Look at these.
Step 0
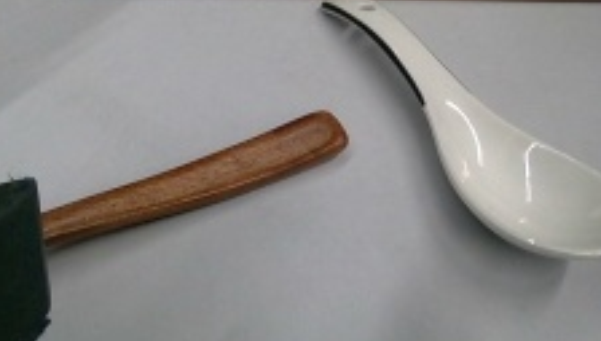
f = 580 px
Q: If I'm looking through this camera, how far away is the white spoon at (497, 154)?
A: 0.171 metres.
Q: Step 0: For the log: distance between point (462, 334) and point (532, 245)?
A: 0.028 metres.
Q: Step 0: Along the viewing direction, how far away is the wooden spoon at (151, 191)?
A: 0.153 metres.
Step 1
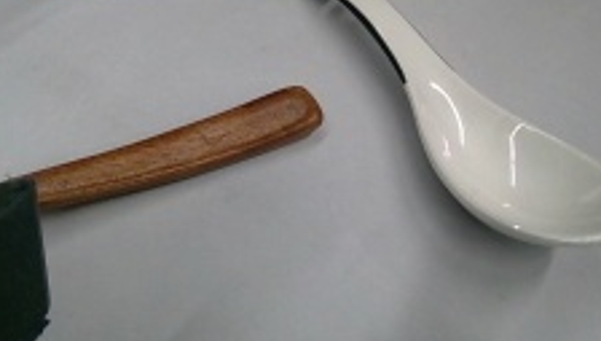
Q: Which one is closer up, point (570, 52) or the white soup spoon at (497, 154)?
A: The white soup spoon at (497, 154).
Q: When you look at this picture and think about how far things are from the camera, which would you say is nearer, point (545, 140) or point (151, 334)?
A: Point (151, 334).
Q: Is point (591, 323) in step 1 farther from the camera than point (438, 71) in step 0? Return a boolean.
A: False
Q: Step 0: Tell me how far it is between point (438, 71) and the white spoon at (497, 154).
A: 0.034 metres.
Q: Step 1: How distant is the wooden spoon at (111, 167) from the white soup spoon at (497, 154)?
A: 0.100 metres.
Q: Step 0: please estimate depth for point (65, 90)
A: 0.180 metres.
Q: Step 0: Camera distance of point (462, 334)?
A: 0.147 metres.
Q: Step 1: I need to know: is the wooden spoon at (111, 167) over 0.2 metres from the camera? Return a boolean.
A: False
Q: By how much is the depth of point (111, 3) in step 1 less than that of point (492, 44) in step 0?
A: 0.035 metres.
